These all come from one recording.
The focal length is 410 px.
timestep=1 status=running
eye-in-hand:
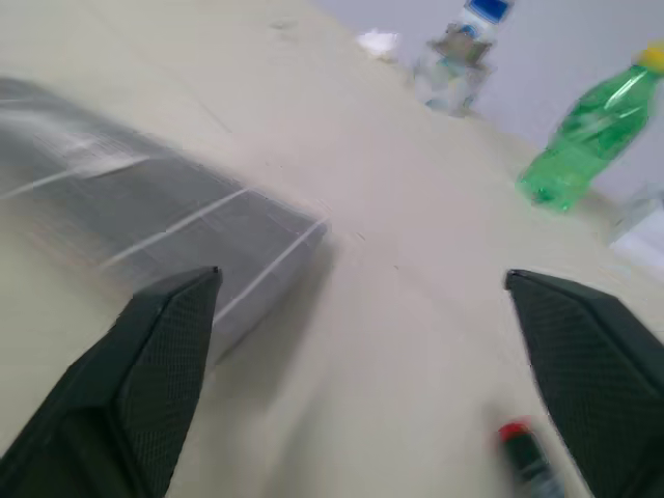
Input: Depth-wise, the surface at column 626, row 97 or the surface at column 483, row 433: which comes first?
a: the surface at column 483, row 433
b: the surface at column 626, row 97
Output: a
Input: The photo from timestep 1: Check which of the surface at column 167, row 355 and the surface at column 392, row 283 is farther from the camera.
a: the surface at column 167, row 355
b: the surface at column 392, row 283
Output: b
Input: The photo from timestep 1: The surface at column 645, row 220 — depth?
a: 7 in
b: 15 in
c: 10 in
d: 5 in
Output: b
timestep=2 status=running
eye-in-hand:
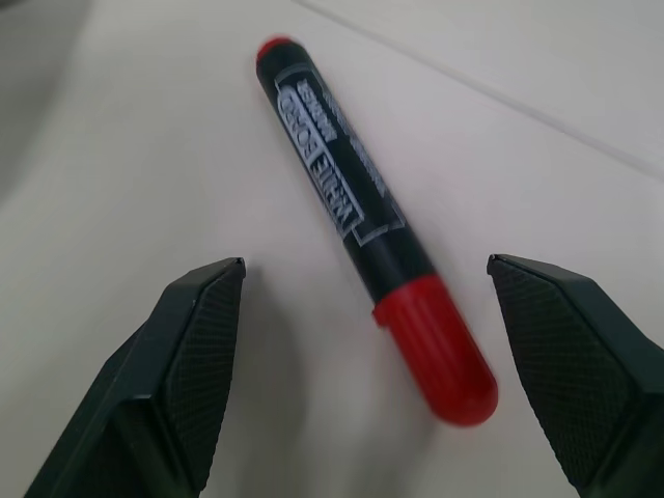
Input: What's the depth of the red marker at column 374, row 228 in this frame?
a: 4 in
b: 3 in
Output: a
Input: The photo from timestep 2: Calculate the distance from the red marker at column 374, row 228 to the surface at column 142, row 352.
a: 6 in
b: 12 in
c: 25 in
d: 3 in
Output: d
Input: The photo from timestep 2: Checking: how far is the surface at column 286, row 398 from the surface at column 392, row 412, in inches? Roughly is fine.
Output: 1 in
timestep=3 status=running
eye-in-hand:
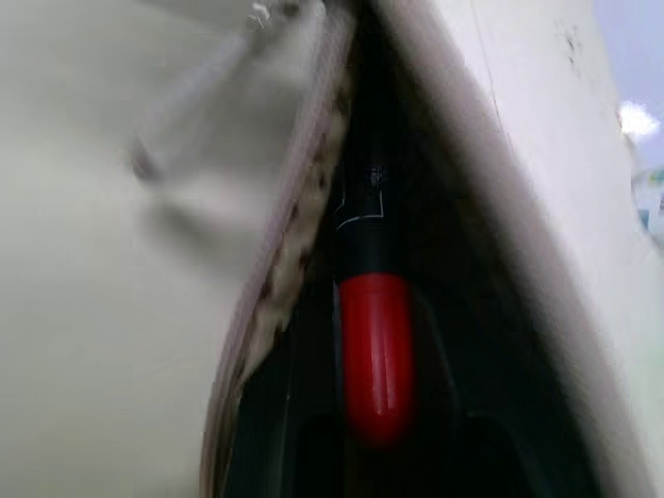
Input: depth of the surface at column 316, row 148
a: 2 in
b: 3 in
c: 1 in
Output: b
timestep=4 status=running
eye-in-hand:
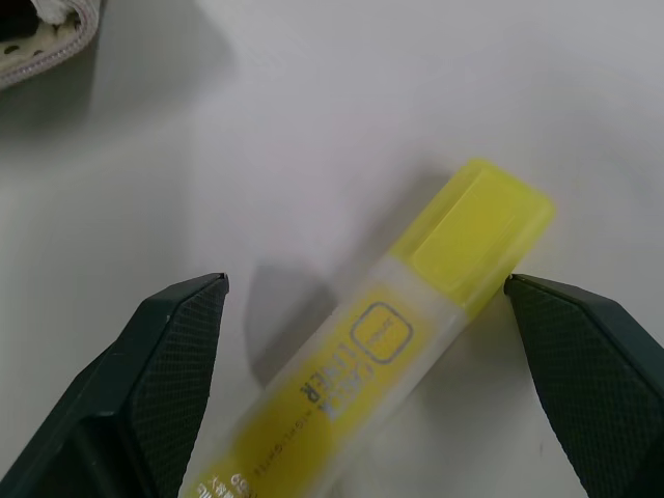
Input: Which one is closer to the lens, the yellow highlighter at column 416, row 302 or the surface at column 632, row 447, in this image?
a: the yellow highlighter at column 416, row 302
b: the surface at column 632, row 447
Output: b
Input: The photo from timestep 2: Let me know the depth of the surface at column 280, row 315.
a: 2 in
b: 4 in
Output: b
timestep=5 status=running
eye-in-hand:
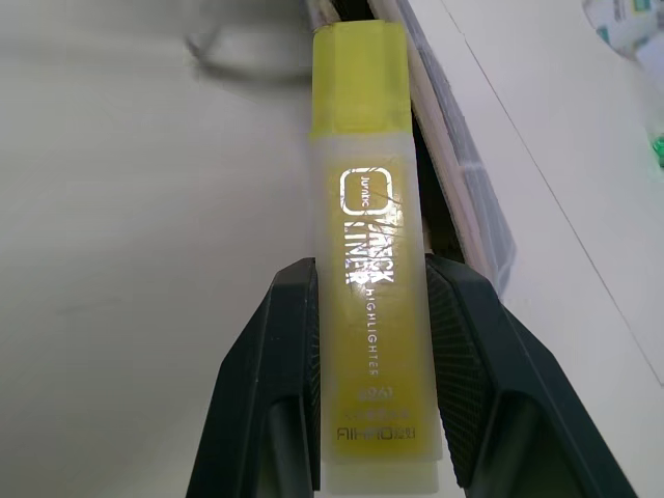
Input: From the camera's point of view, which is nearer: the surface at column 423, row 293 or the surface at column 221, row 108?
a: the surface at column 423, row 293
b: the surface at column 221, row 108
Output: a
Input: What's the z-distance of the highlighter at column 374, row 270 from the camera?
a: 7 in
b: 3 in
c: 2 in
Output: b
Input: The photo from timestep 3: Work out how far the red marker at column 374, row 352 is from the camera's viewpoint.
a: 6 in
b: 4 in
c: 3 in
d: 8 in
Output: c
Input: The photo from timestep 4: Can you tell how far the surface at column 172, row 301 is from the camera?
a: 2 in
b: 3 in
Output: b
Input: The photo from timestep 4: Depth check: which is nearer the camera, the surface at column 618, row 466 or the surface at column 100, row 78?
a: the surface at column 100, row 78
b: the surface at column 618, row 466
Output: b
